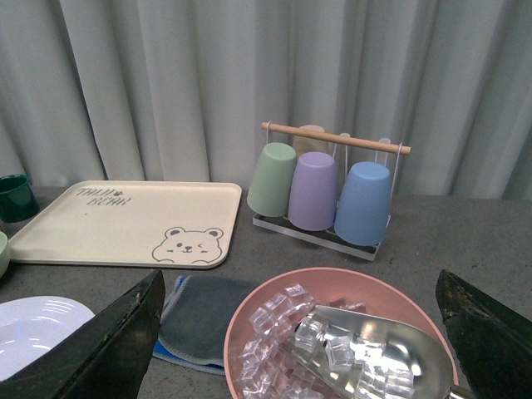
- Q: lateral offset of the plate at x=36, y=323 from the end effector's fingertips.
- Estimate: 0.297 m left.
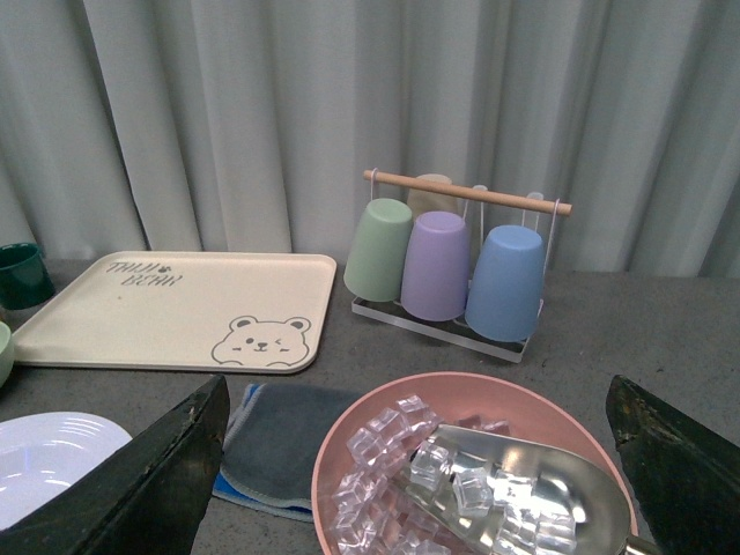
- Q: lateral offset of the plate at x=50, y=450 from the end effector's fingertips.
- Estimate: 0.297 m left.
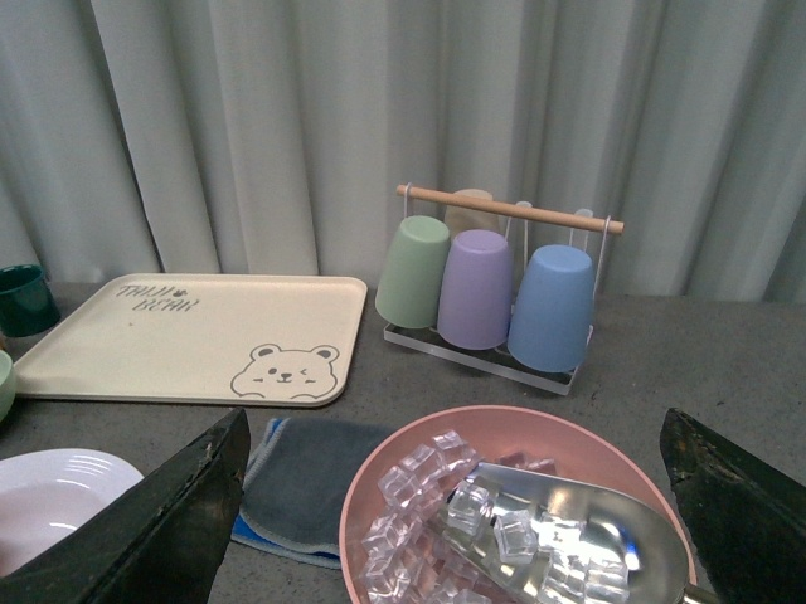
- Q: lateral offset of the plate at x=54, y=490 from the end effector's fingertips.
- Estimate: 0.295 m left.
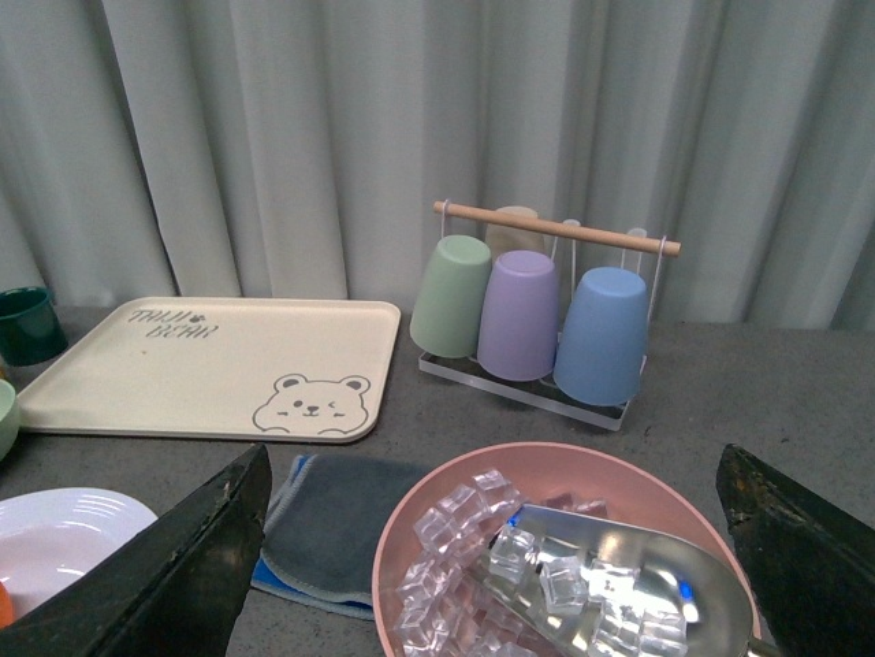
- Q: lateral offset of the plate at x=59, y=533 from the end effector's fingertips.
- Estimate: 0.296 m left.
